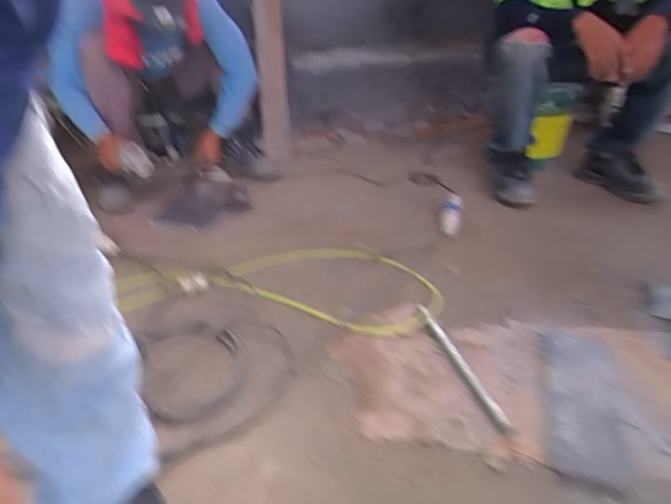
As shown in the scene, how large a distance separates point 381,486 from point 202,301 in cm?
57.2

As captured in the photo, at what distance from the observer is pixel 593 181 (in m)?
1.48

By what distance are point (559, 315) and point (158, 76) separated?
1.41 meters

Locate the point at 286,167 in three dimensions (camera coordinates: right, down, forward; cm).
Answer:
(-18.3, -31.8, 166.9)

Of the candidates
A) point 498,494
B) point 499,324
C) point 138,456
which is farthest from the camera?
point 499,324

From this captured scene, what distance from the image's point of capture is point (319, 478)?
0.68 m

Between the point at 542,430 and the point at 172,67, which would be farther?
the point at 172,67

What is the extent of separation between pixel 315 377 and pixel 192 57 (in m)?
1.10

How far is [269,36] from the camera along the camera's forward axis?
1620 mm

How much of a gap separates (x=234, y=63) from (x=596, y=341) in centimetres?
129.3

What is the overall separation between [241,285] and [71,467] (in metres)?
0.65

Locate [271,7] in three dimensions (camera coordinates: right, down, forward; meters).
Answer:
(-0.234, -0.898, 1.629)

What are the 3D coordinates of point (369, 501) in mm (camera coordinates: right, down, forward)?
(49, 364, 646)

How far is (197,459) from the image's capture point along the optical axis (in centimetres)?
69.3

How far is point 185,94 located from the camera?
1499 millimetres

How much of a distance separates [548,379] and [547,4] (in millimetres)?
1003

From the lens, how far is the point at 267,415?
768mm

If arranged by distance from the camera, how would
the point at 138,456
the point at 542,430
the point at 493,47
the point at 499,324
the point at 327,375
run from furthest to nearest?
the point at 493,47 > the point at 499,324 > the point at 327,375 > the point at 542,430 > the point at 138,456

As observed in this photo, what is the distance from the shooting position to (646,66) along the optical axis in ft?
3.36

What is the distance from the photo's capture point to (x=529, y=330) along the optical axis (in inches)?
35.95

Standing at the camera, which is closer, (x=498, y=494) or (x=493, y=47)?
(x=498, y=494)

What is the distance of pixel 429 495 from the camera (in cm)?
65.1
